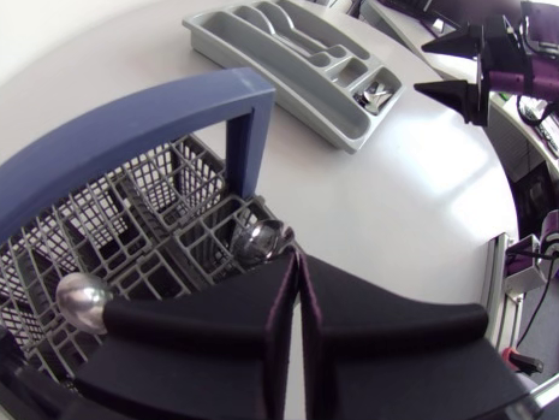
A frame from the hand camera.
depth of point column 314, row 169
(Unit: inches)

13.7in

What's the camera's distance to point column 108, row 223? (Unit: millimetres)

132mm

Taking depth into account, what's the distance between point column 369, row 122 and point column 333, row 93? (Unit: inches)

2.8in

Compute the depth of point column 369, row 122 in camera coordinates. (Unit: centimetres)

37.2cm

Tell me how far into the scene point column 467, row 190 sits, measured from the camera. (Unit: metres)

0.428m

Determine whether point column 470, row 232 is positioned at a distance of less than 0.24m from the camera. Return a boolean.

false

